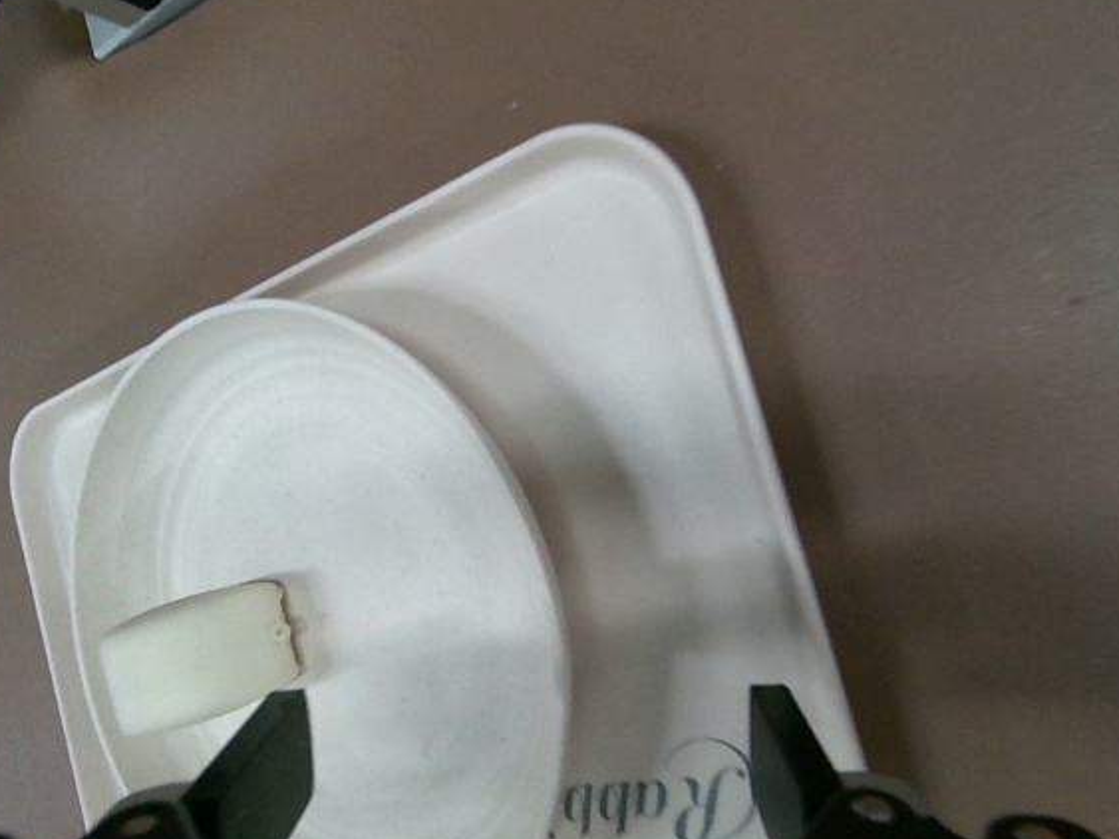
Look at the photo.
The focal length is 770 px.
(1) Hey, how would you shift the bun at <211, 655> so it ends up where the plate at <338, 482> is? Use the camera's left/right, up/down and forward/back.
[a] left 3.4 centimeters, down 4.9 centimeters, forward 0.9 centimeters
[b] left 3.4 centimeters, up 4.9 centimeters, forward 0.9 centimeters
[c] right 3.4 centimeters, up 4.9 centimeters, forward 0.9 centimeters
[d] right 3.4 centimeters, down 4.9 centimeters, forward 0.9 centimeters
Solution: [c]
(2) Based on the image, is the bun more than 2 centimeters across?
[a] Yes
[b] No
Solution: [a]
